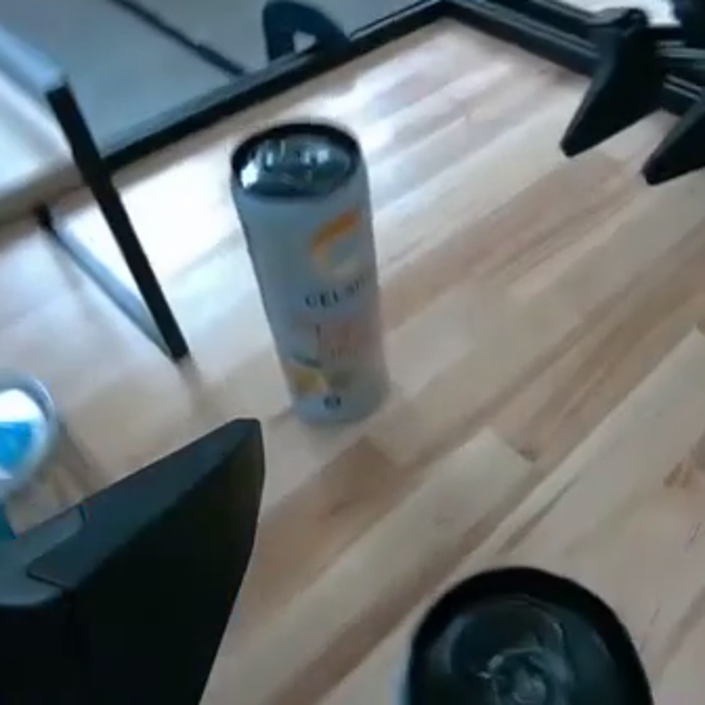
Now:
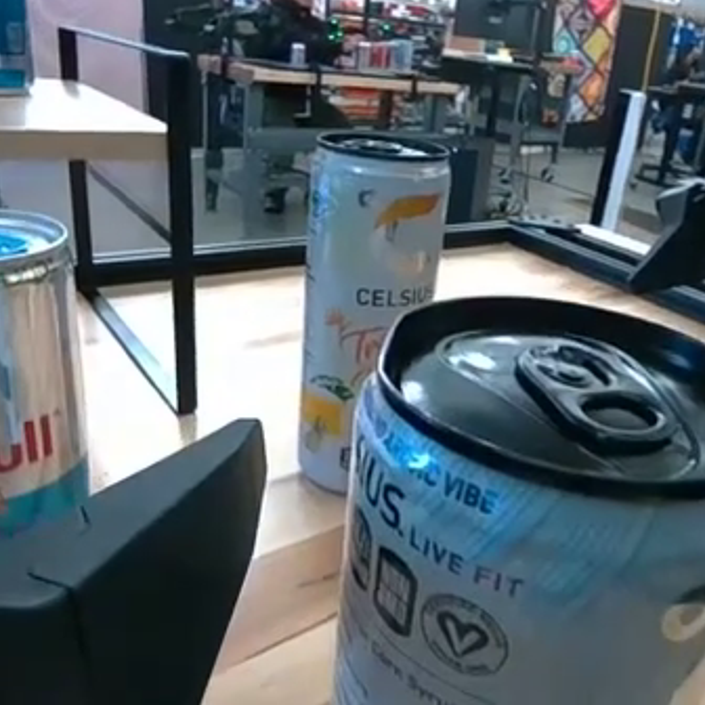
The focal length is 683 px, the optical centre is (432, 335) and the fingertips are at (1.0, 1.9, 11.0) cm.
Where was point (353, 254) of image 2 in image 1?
[291, 271]
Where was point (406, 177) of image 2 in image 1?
[321, 207]
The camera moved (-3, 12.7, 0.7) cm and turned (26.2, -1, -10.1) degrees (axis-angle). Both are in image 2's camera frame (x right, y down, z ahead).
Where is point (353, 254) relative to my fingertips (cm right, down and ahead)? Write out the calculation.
Same point in image 1: (291, 271)
Lens distortion: small
With the camera's turn undone = (291, 271) rotated by (-26.2, 1, 10.1) degrees = (281, 568)
Parallax in y = 568 - 254 = 314 px
Pixels from centre = 568 - 335 = 233 px
Depth = (focal length * move down - pixels from centre * move ahead) / parallax = (683 * 12.7 - 233 * 0.7) / 314 = (8674.1 - 163.1) / 314 = 8511 / 314 = 27.1 cm
Right of the camera = (x - centre x) * depth / focal length = (353 - 432) * 27.1 / 683 = -3.1 cm
Down from the camera = (y - centre y) * depth / focal length = (254 - 335) * 27.1 / 683 = -3.2 cm
From the fingertips = (right, down, depth) - fingertips = (-3.1, -3.2, 27.1) - (1.0, 1.9, 11.0) = (-4.1, -5.1, 16.1) cm
Between the fingers? no
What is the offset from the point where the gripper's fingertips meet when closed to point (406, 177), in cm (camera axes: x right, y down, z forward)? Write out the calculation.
Same point in image 1: (321, 207)
Lens distortion: small
With the camera's turn undone = (321, 207) rotated by (-26.2, 1, 10.1) degrees = (328, 507)
Parallax in y = 507 - 177 = 330 px
Pixels from centre = 507 - 335 = 172 px
Depth = (focal length * move down - pixels from centre * move ahead) / parallax = (683 * 12.7 - 172 * 0.7) / 330 = (8674.1 - 120.4) / 330 = 8553.7 / 330 = 25.9 cm
Right of the camera = (x - centre x) * depth / focal length = (406 - 432) * 25.9 / 683 = -1.0 cm
Down from the camera = (y - centre y) * depth / focal length = (177 - 335) * 25.9 / 683 = -6.0 cm
From the fingertips = (right, down, depth) - fingertips = (-1.0, -6.0, 25.9) - (1.0, 1.9, 11.0) = (-2.0, -7.9, 14.9) cm
Between the fingers? no
